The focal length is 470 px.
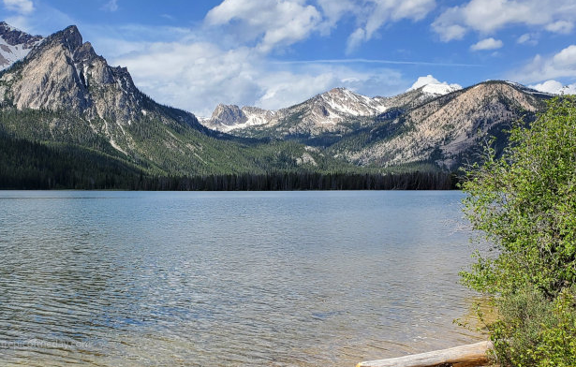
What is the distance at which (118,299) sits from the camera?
23875 mm

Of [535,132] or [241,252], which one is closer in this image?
[535,132]

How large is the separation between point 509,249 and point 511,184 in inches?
96.8

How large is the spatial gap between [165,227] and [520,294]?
54.4 meters

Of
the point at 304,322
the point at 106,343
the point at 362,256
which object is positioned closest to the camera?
the point at 106,343

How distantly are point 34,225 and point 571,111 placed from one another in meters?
64.7

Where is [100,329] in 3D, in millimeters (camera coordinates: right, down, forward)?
(-7579, 5895, 18557)

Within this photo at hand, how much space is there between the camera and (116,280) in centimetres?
2883

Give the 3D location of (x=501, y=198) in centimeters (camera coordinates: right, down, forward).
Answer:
(840, 59, 1868)

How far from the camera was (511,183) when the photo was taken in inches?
712

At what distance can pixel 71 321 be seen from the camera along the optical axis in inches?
771

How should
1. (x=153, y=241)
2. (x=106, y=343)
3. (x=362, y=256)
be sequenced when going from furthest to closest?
1. (x=153, y=241)
2. (x=362, y=256)
3. (x=106, y=343)

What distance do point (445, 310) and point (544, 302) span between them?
963cm

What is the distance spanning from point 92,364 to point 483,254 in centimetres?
3371

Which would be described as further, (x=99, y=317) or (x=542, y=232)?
(x=99, y=317)

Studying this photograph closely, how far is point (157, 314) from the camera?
2096 centimetres

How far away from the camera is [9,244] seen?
4376 centimetres

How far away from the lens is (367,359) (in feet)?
50.2

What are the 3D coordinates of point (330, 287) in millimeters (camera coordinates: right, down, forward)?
(2437, 6083, 27076)

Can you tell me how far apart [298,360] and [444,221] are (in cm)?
6019

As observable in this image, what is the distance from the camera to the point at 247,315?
20662 mm

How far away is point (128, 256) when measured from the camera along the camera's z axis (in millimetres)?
38179
